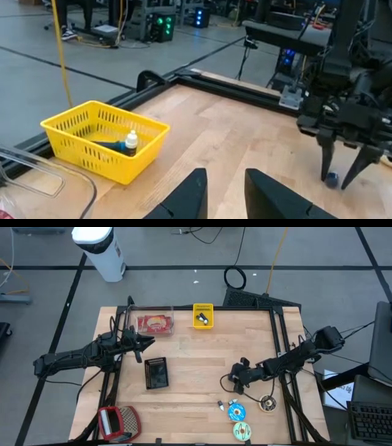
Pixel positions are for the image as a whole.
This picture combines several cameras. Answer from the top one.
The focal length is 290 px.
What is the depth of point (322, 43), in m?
0.968
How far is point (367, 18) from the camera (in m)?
0.502
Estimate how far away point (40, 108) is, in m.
2.223
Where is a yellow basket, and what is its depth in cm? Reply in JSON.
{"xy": [80, 124], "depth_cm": 46.5}
